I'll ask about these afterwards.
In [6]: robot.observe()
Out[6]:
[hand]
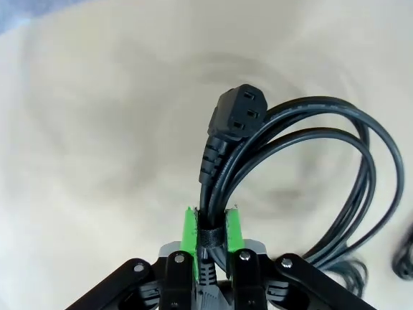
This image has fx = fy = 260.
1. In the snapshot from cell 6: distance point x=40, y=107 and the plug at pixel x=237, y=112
177 mm
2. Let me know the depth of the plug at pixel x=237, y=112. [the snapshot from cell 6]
124 mm
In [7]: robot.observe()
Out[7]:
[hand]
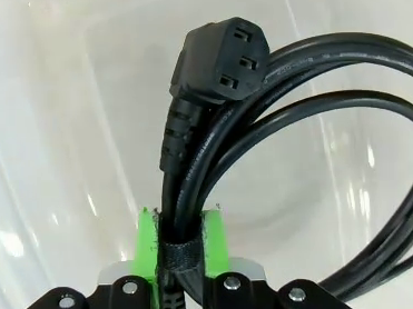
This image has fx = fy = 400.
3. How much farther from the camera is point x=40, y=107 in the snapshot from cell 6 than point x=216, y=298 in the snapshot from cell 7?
92 mm
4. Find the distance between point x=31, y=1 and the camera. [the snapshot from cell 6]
167 mm
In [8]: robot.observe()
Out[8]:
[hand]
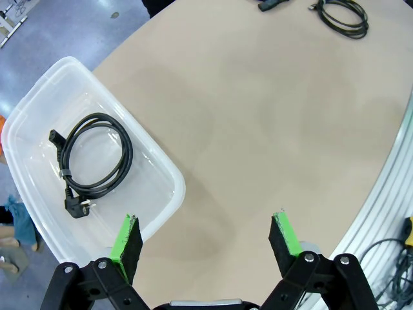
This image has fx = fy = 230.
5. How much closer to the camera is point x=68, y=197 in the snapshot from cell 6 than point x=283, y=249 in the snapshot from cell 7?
50 mm
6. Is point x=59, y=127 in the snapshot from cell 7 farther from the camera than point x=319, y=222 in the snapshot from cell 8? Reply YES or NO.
NO
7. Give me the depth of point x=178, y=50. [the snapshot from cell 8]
450 mm
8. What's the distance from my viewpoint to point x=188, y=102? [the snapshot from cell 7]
132 mm
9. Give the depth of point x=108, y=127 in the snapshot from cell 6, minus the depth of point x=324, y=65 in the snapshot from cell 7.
66 mm
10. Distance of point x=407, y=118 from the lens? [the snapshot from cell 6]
215 mm
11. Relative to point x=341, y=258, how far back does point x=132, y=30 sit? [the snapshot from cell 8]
1491 mm
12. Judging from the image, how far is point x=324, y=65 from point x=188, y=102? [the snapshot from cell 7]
50 mm
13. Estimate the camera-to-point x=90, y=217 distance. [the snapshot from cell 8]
379 mm
